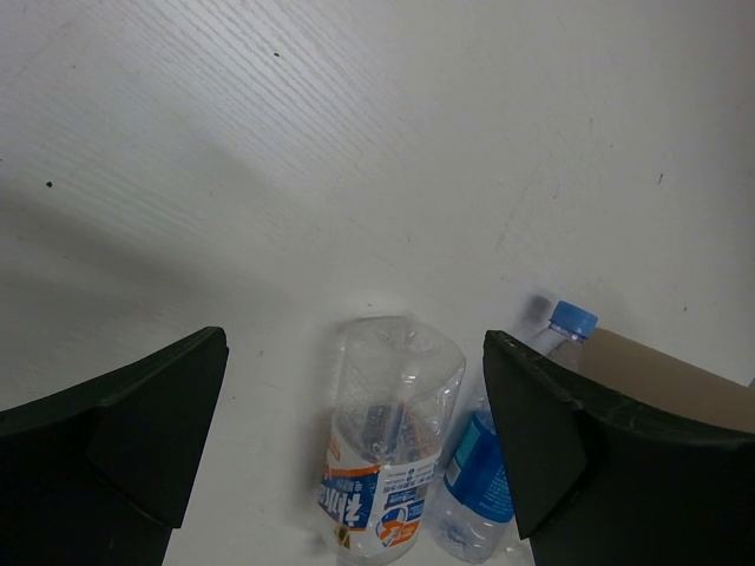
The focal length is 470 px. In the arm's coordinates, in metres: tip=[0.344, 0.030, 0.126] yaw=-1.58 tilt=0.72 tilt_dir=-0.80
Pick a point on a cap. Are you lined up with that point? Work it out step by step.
Cap: at (570, 317)
Going straight down, the gripper lands at: (241, 245)
Gap right in the picture ≈ 0.235 m
Gap up in the picture ≈ -0.087 m
Picture right, in the arm's axes = (cos(yaw), sin(yaw)) = (cos(-1.58), sin(-1.58)) = (-0.009, -1.000)
Picture up, in the arm's axes = (-sin(yaw), cos(yaw)) = (1.000, -0.009)
Move = gap right × picture right + gap up × picture up = 0.235 × (-0.009, -1.000) + (-0.087) × (1.000, -0.009) = (-0.089, -0.234) m
Target = tip + move = (0.344, 0.030) + (-0.089, -0.234) = (0.255, -0.204) m
Length of the move = √((-0.089)² + (-0.234)²) = 0.250 m
Lined up (within 0.02 m)? 0.250 ≥ 0.02, so no
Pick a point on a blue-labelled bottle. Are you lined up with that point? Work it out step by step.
Blue-labelled bottle: at (470, 513)
Going straight down, the gripper lands at: (241, 245)
Gap right in the picture ≈ 0.142 m
Gap up in the picture ≈ -0.232 m
Picture right, in the arm's axes = (cos(yaw), sin(yaw)) = (cos(-1.58), sin(-1.58)) = (-0.009, -1.000)
Picture up, in the arm's axes = (-sin(yaw), cos(yaw)) = (1.000, -0.009)
Move = gap right × picture right + gap up × picture up = 0.142 × (-0.009, -1.000) + (-0.232) × (1.000, -0.009) = (-0.233, -0.140) m
Target = tip + move = (0.344, 0.030) + (-0.233, -0.140) = (0.111, -0.110) m
Length of the move = √((-0.233)² + (-0.140)²) = 0.272 m
Lined up (within 0.02 m)? 0.272 ≥ 0.02, so no
